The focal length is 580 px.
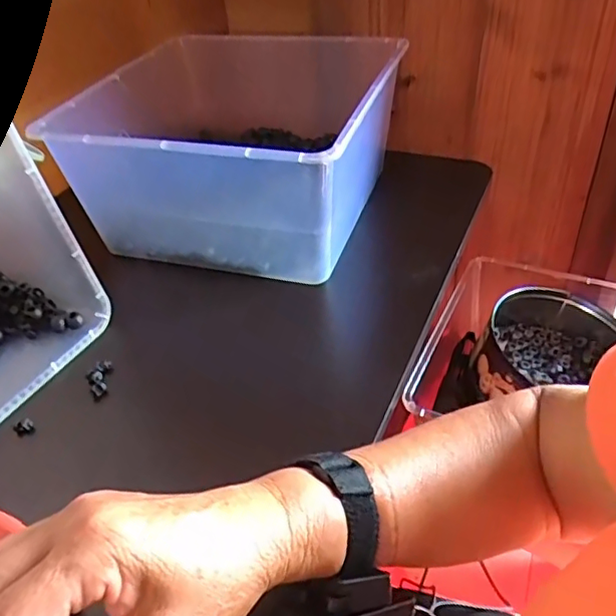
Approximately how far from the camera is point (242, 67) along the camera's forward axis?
0.726 meters

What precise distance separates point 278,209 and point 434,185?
12.77 inches

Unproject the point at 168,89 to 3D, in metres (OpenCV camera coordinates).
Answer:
(-0.170, -0.265, 0.701)

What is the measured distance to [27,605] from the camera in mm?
199

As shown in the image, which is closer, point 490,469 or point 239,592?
point 239,592

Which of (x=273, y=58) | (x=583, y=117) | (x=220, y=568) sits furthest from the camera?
(x=583, y=117)

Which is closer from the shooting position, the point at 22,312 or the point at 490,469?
the point at 490,469

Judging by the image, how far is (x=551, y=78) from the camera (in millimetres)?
713

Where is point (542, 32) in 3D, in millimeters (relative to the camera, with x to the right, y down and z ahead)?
(259, -304, 636)

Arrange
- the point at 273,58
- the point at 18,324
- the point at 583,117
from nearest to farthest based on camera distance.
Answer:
the point at 18,324 < the point at 273,58 < the point at 583,117

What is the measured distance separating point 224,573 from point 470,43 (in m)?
0.658

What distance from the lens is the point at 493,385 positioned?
66.3 cm

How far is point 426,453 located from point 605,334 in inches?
21.91

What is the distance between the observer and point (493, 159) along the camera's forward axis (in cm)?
81.4

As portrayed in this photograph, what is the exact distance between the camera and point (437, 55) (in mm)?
708

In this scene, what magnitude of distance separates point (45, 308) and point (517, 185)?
0.667 m

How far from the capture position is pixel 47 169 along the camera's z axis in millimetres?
574

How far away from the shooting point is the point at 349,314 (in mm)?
572

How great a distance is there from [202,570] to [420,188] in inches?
23.82

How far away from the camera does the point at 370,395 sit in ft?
1.798

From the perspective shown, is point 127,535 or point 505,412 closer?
point 127,535

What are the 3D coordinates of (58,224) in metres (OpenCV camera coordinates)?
(-0.202, -0.068, 0.468)

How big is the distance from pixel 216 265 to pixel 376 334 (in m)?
0.174
